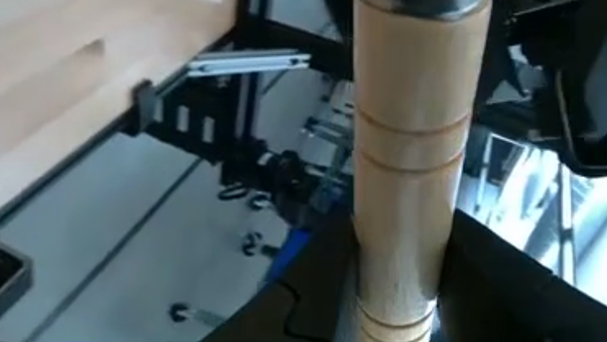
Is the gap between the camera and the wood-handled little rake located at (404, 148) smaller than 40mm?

no

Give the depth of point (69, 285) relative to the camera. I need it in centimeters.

approx. 232.9cm

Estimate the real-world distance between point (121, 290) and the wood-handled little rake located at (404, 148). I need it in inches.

approx. 111.4in

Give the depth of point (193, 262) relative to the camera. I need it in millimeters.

approx. 3489mm

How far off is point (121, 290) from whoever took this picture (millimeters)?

approx. 2692mm

